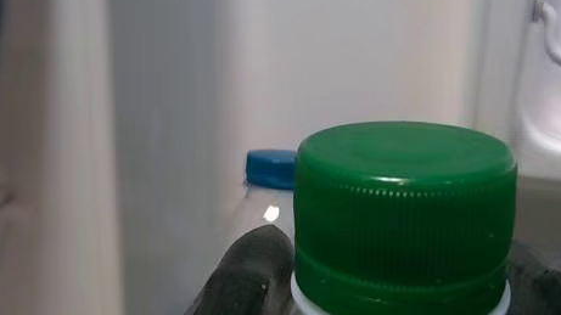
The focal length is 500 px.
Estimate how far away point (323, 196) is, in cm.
6.4
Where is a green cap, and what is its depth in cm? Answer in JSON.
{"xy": [403, 220], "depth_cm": 6.0}
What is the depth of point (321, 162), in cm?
6.5
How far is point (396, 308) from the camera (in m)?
0.064
